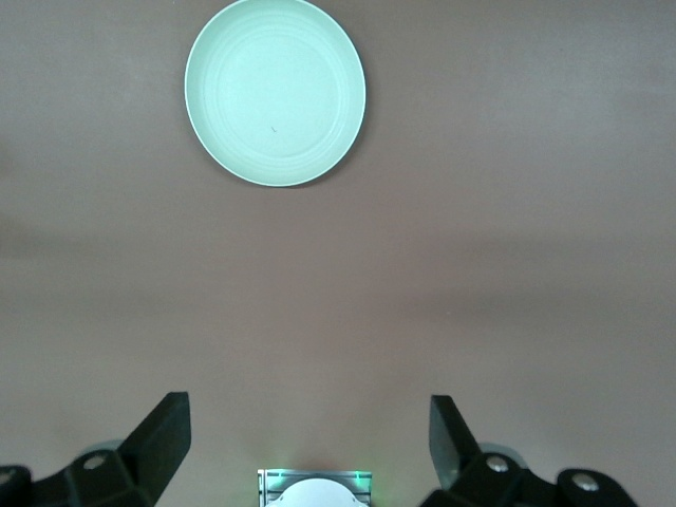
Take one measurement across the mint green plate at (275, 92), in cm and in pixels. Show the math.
Real size ≈ 23.0 cm
Opposite edges: (184, 94), (365, 94)
Size in pixels = 365 - 184 = 181 px
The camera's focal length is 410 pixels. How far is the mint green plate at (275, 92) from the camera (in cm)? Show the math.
Depth = focal length · real size / size in pixels = 410 · 23.0 / 181 = 52.1 cm
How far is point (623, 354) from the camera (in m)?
0.633
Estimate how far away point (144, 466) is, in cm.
11.6
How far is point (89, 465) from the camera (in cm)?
10.3
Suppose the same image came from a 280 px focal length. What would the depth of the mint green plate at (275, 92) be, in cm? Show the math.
Depth = focal length · real size / size in pixels = 280 · 23.0 / 181 = 35.6 cm
